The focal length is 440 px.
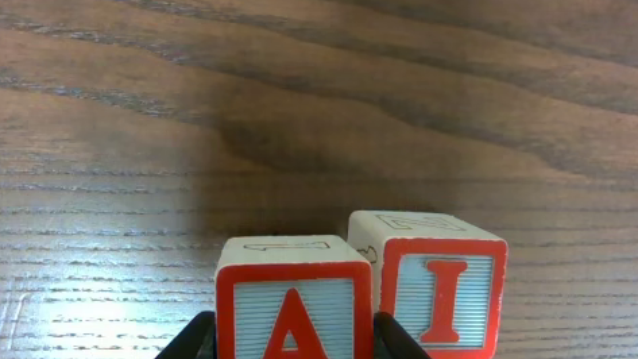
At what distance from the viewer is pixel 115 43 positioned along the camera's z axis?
0.108 m

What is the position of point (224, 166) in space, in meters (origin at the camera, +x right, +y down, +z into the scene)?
(-0.026, -0.003, 0.117)

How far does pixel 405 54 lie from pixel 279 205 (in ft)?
0.178

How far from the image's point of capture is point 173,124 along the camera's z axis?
11.4 centimetres

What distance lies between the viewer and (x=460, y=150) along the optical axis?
12.9 cm

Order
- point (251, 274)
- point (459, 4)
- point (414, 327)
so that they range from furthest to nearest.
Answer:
point (459, 4) → point (414, 327) → point (251, 274)

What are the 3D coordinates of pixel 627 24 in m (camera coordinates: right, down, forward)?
(0.091, -0.045, 0.134)

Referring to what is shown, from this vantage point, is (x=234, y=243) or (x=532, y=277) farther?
(x=532, y=277)

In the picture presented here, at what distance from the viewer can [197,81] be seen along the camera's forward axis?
11.3 centimetres

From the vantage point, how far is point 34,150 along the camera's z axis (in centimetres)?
10.8

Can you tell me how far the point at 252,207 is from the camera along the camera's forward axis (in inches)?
4.73

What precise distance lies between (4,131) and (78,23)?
0.033 metres

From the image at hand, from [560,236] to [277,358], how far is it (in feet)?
0.336

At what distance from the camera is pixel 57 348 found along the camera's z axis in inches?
4.54

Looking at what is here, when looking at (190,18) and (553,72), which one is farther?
(553,72)

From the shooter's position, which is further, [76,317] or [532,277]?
[532,277]

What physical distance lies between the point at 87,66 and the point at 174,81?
0.073 feet

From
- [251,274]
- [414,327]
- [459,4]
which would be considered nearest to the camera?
[251,274]

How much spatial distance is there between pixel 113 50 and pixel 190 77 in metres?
0.020

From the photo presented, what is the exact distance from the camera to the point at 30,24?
104mm

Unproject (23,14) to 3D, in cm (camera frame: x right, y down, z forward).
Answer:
(-7.4, -4.1, 10.4)

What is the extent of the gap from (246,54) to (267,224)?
4.6cm

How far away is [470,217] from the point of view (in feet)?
0.435
